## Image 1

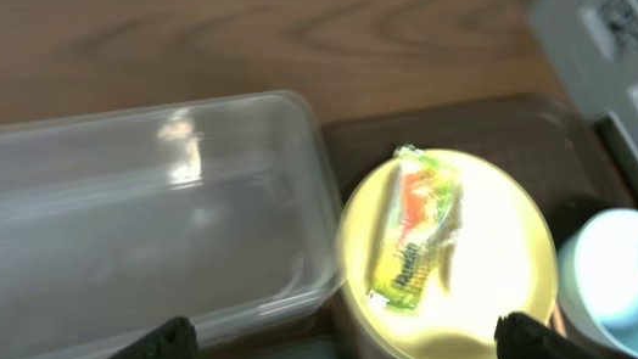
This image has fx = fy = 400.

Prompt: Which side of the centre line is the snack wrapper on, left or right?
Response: right

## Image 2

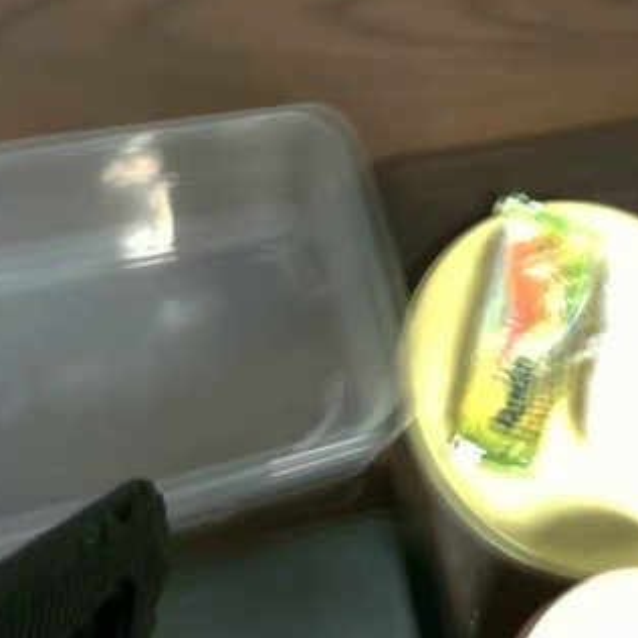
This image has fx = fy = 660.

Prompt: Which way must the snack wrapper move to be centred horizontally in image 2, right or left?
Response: left

